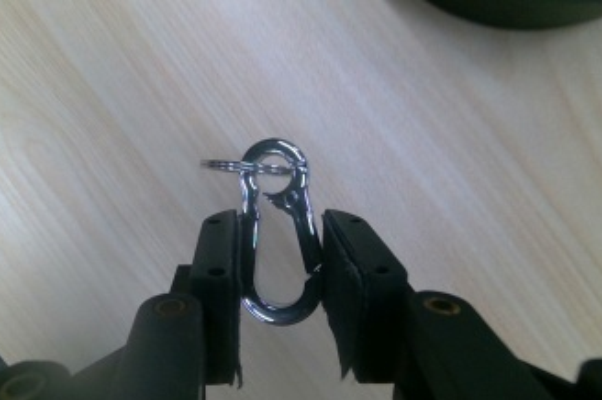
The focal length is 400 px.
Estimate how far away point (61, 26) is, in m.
0.154
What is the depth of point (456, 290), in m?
0.165
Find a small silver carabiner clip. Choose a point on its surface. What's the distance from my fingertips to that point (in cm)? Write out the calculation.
Where the fingertips would meet: at (276, 243), depth ≈ 11.2 cm
Small silver carabiner clip: at (290, 199), depth ≈ 12.2 cm
Ahead = object depth - fingertip depth = 12.2 - 11.2 = 1.0 cm
Right of the fingertips ≈ 0.5 cm
Down from the fingertips ≈ -1.3 cm
Distance = sqrt(ahead^2 + right^2 + down^2) = sqrt(1.0^2 + 0.5^2 + (-1.3)^2) = 1.7 cm
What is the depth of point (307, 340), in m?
0.171
